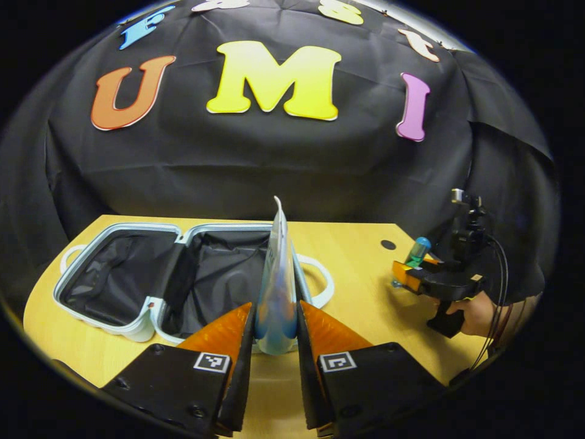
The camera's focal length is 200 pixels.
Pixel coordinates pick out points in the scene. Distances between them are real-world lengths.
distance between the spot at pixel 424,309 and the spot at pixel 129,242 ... 68.4 centimeters
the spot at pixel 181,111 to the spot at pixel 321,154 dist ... 40.5 centimeters
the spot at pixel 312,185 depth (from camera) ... 55.4 centimeters
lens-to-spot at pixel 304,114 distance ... 44.0 centimeters
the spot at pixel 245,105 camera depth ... 40.2 centimeters
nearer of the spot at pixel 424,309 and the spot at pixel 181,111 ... The spot at pixel 424,309
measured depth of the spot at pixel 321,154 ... 50.6 centimeters
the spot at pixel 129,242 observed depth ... 31.8 centimeters
